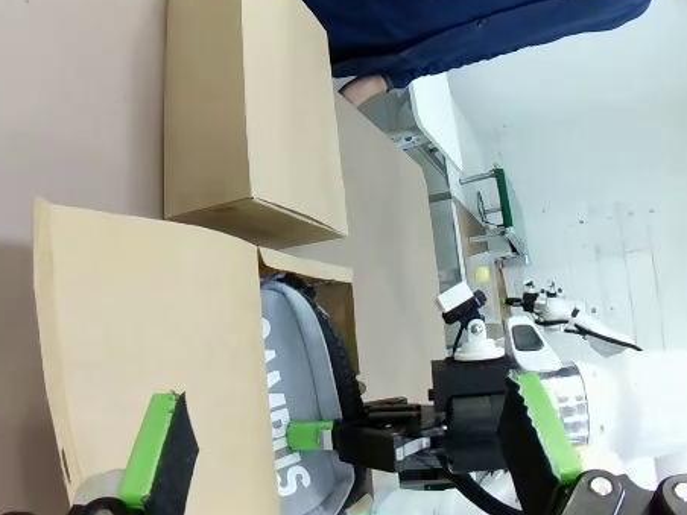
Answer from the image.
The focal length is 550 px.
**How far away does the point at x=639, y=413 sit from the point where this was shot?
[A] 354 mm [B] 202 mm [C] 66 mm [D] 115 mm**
A

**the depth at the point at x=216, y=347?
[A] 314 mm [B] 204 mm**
A

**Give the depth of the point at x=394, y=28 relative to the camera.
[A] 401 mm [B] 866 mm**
B

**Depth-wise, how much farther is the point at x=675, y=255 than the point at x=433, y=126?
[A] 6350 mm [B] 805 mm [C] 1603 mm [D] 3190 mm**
C

